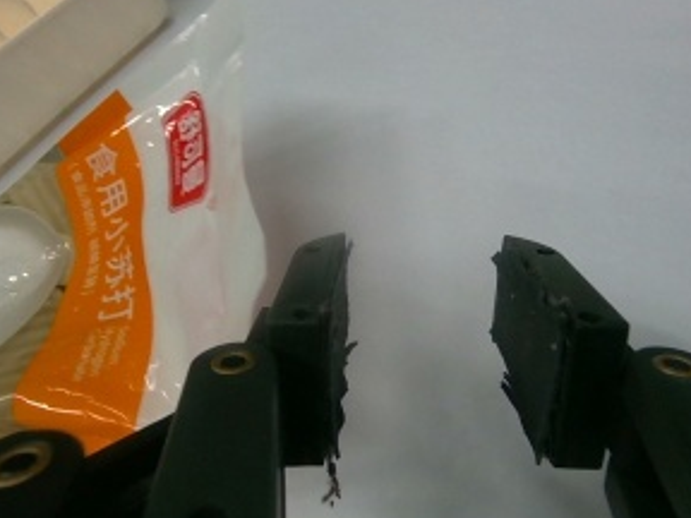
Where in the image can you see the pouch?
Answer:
(106,284)
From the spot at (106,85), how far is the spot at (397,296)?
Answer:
26.7 cm
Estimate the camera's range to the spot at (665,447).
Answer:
5.6 cm
